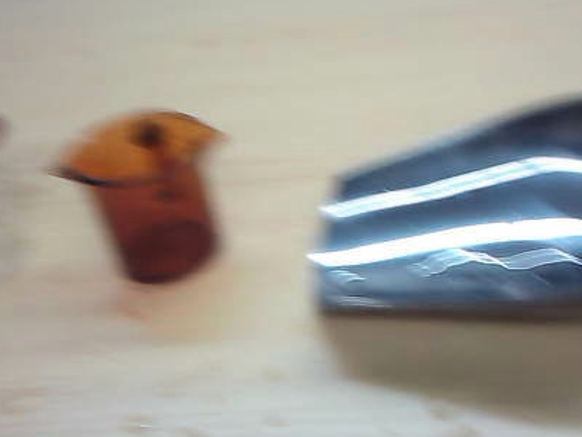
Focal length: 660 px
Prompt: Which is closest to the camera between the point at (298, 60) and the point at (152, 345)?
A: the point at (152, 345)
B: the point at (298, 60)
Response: A

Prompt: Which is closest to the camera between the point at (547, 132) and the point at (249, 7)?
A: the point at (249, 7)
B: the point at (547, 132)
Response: B

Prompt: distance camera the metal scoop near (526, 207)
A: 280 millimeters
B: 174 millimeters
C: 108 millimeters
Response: A

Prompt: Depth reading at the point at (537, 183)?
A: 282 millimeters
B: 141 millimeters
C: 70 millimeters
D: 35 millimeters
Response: A

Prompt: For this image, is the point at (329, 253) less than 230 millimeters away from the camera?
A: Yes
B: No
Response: B

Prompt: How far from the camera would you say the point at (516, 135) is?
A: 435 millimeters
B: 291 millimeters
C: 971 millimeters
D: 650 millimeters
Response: B

